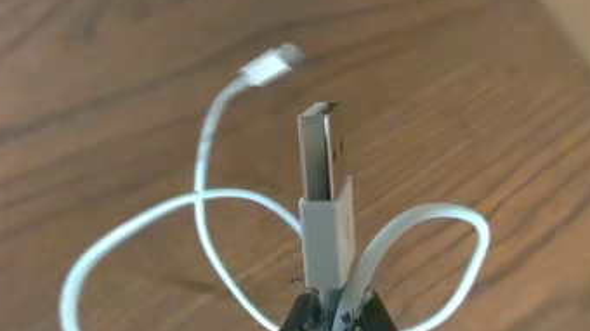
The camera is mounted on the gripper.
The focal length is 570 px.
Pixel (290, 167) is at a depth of 33.7 centimetres.
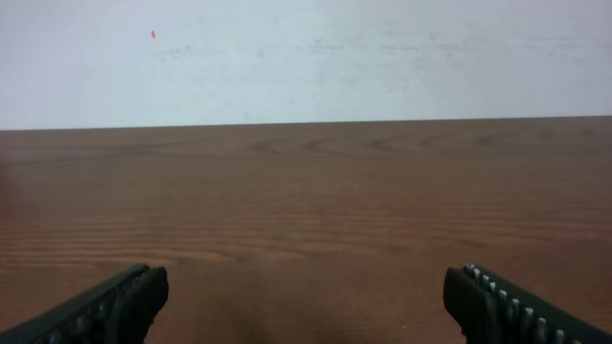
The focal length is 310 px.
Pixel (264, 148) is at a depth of 52.6 centimetres.
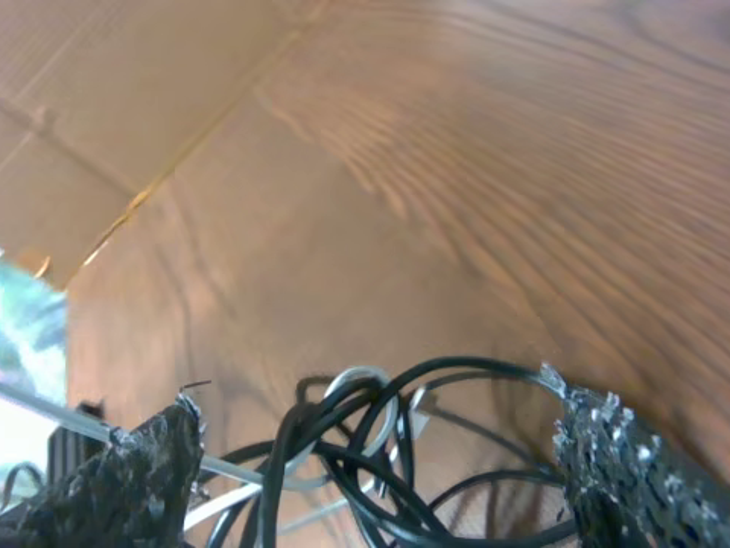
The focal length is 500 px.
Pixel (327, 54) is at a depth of 69.1 centimetres.
